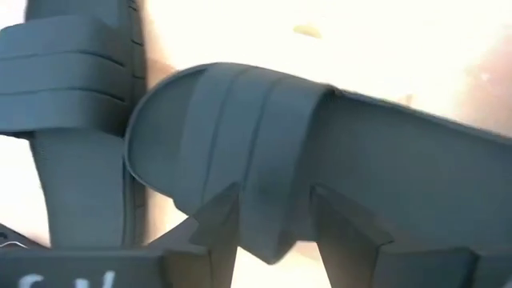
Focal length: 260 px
**What's the camera depth reading for the black slide at pixel (264, 160)? Round it. Don't use digits.**
twelve centimetres

